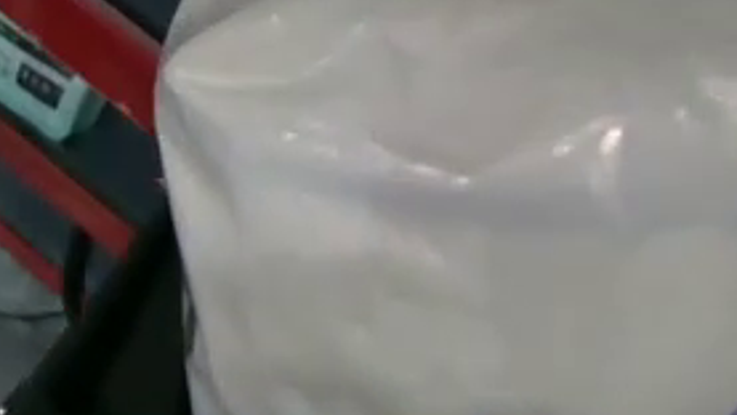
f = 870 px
more distant: the spot at pixel <33, 147> or the spot at pixel <27, 323>:
spot at pixel <27, 323>
line length the spot at pixel <17, 57> to the spot at pixel <27, 323> (millimetres):
559
the spot at pixel <121, 219> camera distance (millimetres):
752
the spot at pixel <17, 57> depth (millimetres):
745
the spot at pixel <33, 147> to the spot at pixel <121, 219> straight line (millimetres):
97
